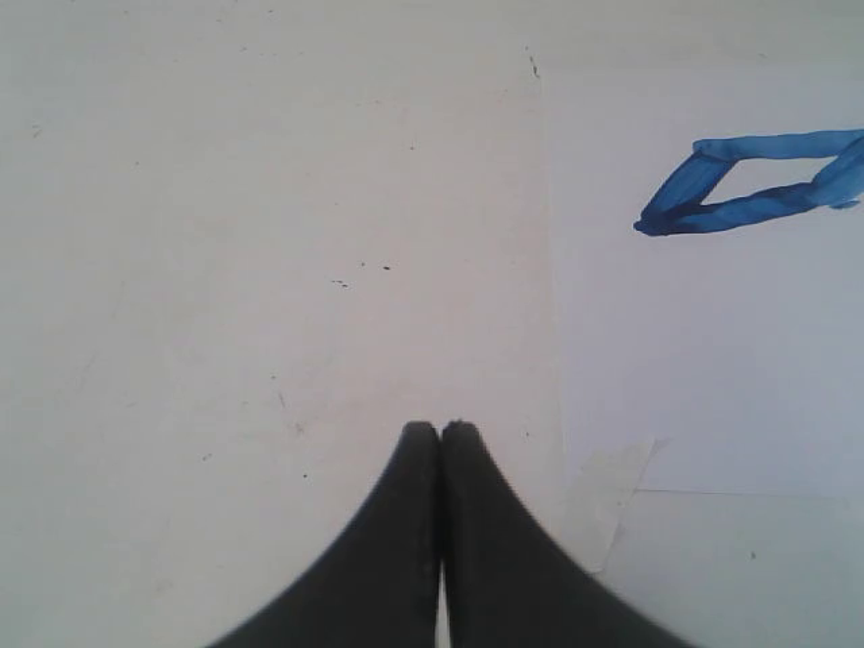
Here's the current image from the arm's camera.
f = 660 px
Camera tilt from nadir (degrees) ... 41
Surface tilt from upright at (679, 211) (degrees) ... 90
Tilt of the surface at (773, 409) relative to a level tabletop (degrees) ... 1
